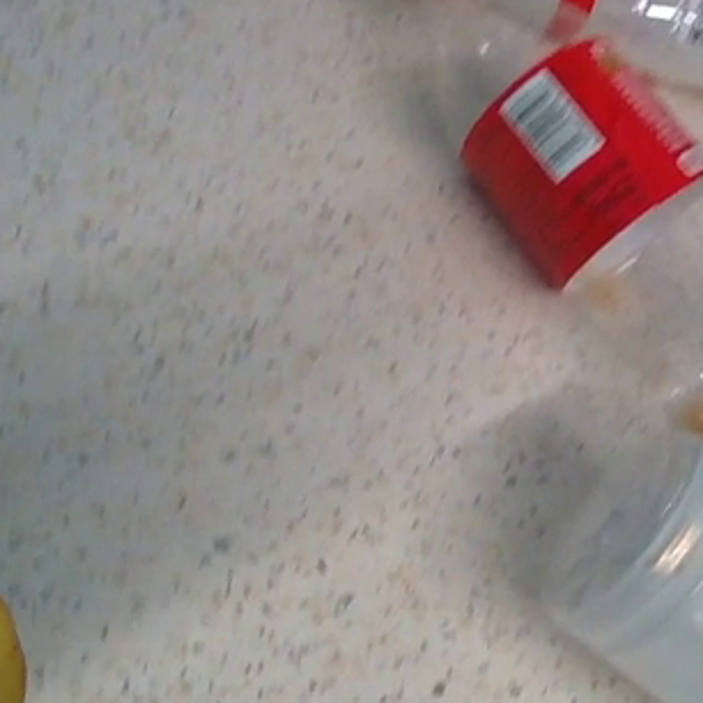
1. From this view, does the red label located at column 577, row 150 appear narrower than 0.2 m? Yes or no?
yes
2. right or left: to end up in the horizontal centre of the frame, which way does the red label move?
left
